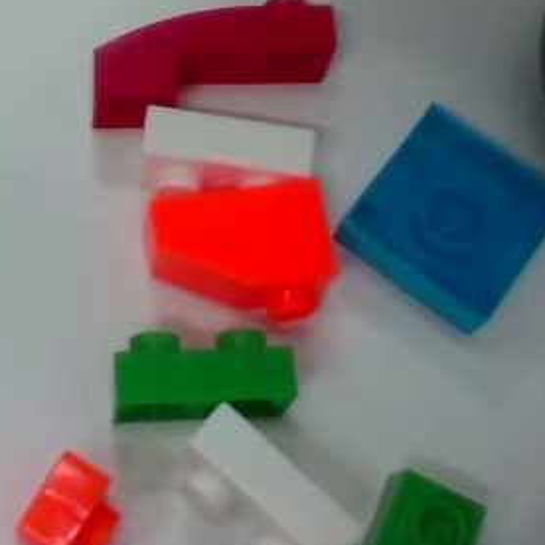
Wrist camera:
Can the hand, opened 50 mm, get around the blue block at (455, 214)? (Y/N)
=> Y
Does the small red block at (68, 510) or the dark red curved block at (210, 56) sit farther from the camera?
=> dark red curved block
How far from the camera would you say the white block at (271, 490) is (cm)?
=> 19.9
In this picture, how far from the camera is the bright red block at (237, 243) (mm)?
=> 213
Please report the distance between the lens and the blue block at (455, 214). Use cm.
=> 22.3
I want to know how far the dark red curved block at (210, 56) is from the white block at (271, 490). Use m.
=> 0.083
